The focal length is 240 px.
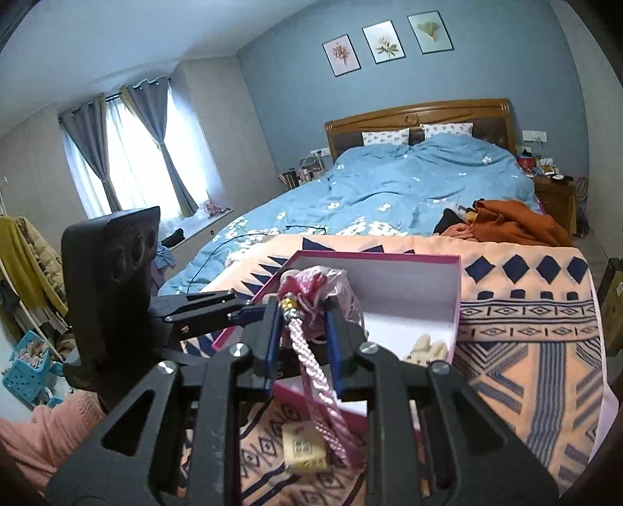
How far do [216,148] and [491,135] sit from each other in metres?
2.590

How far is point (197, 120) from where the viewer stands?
2.102 metres

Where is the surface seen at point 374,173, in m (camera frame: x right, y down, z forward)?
(0.437, -0.422, 1.353)

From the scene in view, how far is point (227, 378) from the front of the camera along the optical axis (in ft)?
0.213

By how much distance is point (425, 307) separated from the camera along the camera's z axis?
347 millimetres

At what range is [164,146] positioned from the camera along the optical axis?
2087mm

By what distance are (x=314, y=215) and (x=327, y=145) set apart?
4.865 feet

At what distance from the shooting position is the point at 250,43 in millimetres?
2072

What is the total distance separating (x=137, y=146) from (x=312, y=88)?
191.6 centimetres

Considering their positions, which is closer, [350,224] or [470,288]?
[470,288]

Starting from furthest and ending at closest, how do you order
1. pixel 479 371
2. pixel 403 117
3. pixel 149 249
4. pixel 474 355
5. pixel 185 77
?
pixel 185 77 → pixel 403 117 → pixel 474 355 → pixel 479 371 → pixel 149 249

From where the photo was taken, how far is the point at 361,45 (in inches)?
59.96

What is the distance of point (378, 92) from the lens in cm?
171.9

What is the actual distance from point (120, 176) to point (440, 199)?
2.653 m

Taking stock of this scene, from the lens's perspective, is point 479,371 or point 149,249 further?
point 479,371

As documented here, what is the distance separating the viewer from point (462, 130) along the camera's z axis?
1307mm

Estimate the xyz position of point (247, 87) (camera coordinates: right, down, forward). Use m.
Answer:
(-0.684, -1.949, 2.465)

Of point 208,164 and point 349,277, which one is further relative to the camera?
point 208,164

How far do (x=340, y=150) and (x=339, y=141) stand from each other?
94 millimetres

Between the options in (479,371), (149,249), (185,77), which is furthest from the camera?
(185,77)

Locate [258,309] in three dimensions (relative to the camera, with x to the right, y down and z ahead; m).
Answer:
(-0.033, 0.050, 0.178)

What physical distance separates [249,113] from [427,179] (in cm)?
227.5

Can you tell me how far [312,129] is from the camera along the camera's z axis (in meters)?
2.334
